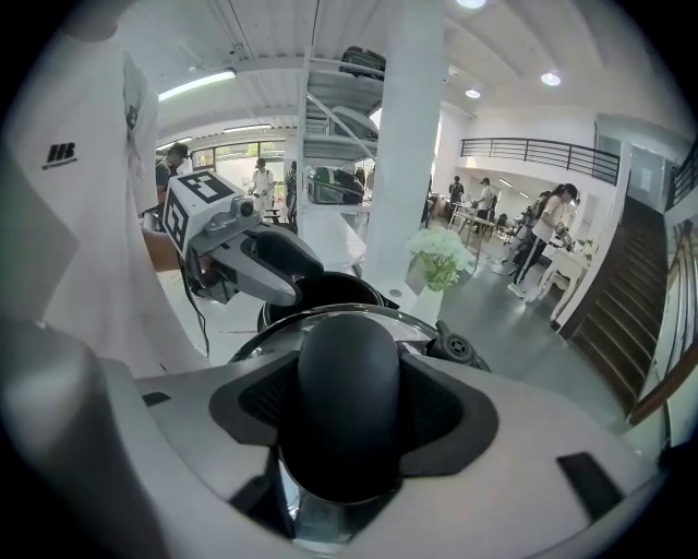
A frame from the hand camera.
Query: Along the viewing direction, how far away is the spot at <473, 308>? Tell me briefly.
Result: The spot at <473, 308> lies at roughly 61.5 inches from the camera.
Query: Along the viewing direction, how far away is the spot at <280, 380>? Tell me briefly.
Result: The spot at <280, 380> lies at roughly 3.1 inches from the camera.
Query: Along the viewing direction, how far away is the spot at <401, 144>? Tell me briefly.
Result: The spot at <401, 144> lies at roughly 26.9 inches from the camera.
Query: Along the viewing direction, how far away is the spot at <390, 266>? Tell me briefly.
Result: The spot at <390, 266> lies at roughly 41.1 inches from the camera.
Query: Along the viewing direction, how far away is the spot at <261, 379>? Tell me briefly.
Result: The spot at <261, 379> lies at roughly 2.6 inches from the camera.
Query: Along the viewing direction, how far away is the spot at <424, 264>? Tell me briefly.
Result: The spot at <424, 264> lies at roughly 14.3 inches from the camera.
